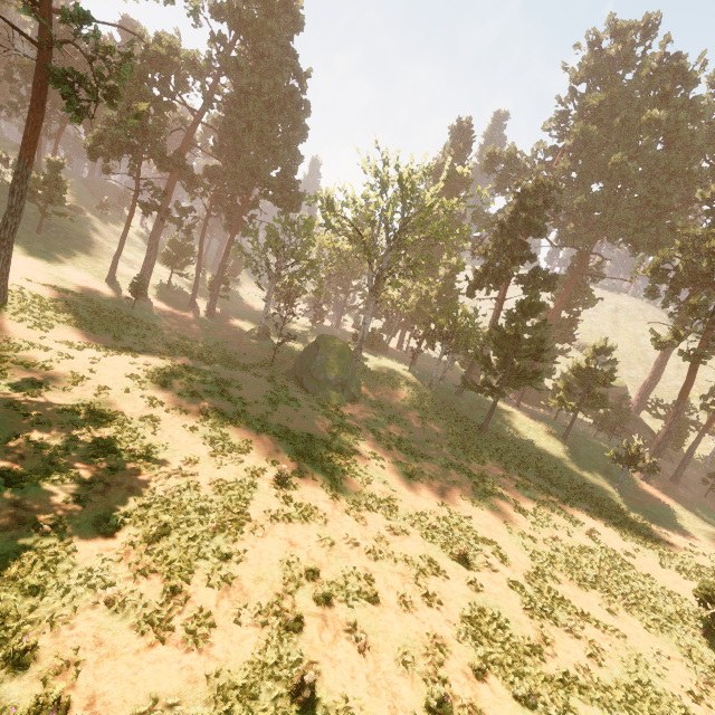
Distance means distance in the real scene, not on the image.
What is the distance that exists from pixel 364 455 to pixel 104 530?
1471cm

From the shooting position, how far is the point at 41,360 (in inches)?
757

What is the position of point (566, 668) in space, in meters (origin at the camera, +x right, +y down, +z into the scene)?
(7.10, 10.54, 12.11)

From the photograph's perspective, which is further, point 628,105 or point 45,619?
point 628,105

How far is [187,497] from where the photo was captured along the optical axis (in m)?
13.3

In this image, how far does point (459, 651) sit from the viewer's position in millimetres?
11297

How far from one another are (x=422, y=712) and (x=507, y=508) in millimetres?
16201

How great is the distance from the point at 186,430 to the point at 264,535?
24.8 ft

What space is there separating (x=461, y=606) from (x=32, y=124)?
33894 mm

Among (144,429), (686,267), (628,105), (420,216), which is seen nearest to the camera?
(144,429)

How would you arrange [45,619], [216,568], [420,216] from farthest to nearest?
[420,216] → [216,568] → [45,619]

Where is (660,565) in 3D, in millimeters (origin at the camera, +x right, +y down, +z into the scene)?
(18811, 12922, 22172)

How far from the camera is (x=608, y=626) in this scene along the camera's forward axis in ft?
50.0

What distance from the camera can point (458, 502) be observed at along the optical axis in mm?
21938

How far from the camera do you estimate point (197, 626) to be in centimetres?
911

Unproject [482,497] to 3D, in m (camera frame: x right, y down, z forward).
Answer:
(8.18, 9.20, 23.47)

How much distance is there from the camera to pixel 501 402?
46.0 m

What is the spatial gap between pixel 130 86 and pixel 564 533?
169 feet

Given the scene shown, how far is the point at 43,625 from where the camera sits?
309 inches

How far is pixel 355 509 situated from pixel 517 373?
74.6 ft

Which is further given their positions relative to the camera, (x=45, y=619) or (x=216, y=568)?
(x=216, y=568)

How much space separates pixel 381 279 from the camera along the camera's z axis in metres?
35.2

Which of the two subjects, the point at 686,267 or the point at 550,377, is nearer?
the point at 686,267
